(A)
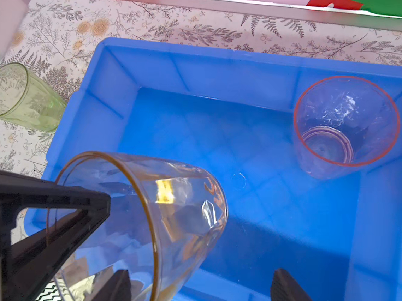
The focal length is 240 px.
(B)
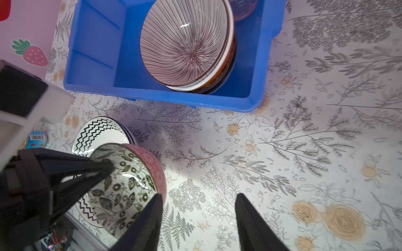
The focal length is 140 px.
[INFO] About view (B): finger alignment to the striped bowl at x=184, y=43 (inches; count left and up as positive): (1, 4)
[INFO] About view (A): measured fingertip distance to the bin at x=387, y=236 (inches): 7
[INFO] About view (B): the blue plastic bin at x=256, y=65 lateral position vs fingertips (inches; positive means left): -2
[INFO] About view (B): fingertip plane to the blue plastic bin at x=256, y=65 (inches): 3
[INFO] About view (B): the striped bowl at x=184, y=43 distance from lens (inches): 8
